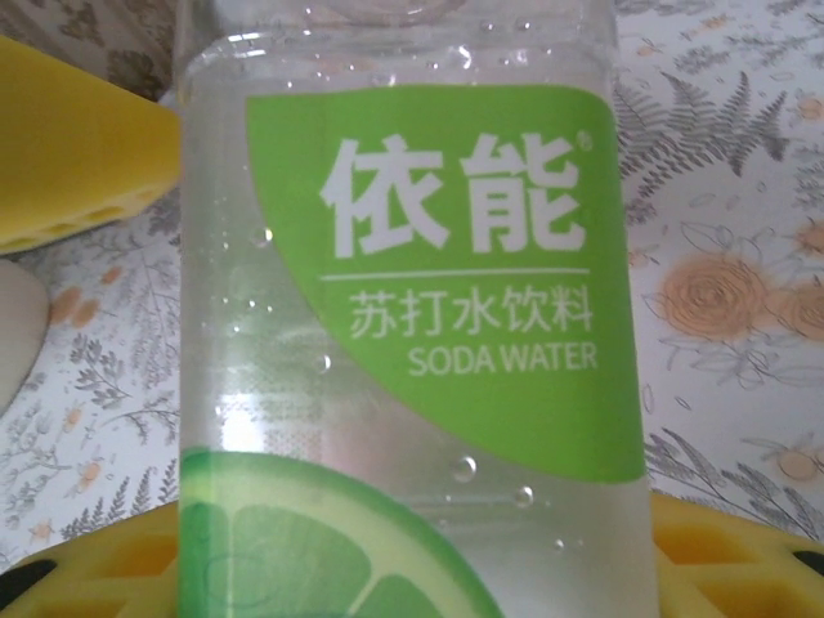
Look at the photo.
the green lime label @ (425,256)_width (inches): 1.3
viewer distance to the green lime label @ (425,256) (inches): 2.0
